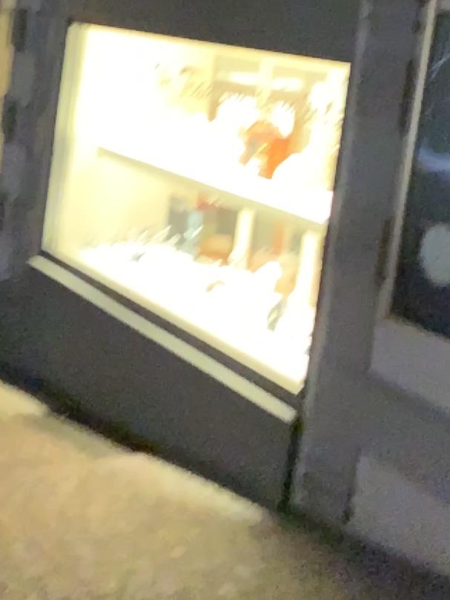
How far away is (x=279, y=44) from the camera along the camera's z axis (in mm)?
4570

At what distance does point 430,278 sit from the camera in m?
3.81

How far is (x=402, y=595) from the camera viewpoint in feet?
11.7

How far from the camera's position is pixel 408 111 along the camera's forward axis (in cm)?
383

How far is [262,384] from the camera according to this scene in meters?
4.92

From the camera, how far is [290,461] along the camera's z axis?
433cm

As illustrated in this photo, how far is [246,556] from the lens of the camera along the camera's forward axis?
393 cm

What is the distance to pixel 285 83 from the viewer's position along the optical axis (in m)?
4.49

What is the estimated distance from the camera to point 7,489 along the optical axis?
454 centimetres
